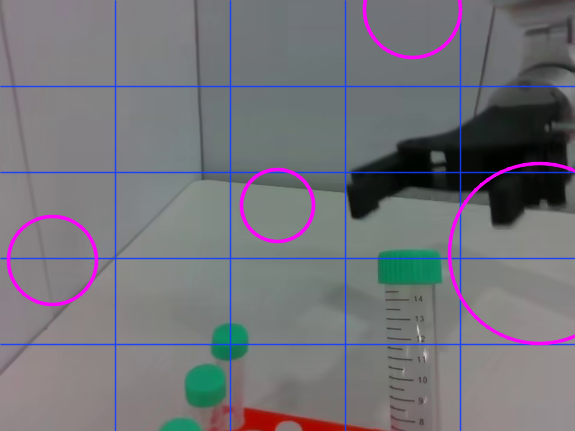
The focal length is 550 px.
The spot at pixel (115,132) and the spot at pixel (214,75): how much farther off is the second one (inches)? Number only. 7.3
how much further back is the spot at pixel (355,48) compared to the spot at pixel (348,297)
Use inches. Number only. 6.3
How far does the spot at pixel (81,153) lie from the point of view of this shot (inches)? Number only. 20.4
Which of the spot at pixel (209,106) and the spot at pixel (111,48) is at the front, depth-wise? spot at pixel (111,48)
